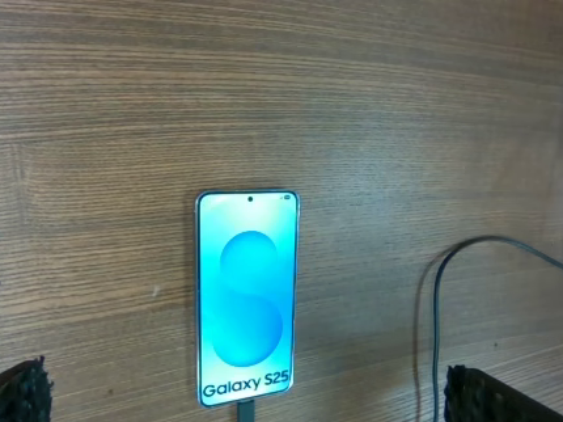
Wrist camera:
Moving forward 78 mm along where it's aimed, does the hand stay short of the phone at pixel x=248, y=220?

Yes.

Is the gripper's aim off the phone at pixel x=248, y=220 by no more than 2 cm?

No.

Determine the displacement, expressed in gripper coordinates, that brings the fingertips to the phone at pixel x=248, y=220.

5 mm to the left; 38 mm down; 180 mm forward.

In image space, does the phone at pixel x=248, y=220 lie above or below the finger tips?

Above.

